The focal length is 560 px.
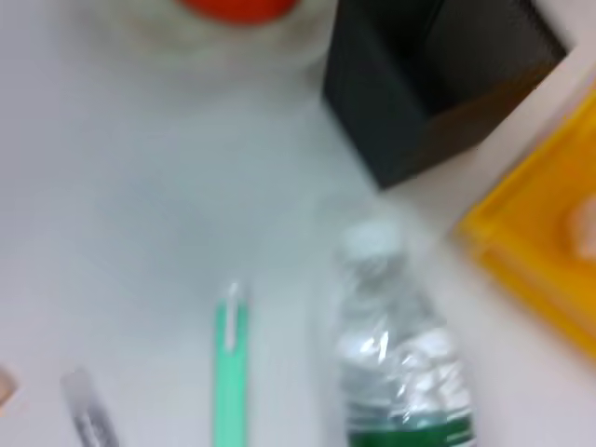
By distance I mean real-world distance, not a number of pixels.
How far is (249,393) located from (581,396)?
0.18 m

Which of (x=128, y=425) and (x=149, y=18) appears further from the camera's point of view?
(x=149, y=18)

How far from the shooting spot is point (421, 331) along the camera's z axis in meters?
0.31

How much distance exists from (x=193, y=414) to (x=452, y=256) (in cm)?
16.7

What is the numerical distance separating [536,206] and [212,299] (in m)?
0.20

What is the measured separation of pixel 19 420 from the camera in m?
0.29

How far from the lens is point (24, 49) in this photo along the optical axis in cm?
34.2

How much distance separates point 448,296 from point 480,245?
3.4 cm

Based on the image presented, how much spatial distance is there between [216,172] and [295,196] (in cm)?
4.8

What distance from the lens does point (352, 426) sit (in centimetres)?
29.4

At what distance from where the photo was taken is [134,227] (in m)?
0.32

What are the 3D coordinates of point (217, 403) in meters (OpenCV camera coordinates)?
(-0.045, 0.092, 0.292)

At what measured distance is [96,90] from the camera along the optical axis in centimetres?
33.7

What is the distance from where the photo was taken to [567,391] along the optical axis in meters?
0.31

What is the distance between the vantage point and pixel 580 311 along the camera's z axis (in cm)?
28.9

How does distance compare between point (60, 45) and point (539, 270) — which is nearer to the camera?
point (539, 270)

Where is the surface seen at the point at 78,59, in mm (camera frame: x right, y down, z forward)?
(-136, -100, 342)

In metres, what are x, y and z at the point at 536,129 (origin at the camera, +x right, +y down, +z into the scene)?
(0.144, -0.059, 0.351)

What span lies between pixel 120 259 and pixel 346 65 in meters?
0.16

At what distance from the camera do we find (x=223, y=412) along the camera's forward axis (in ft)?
0.96
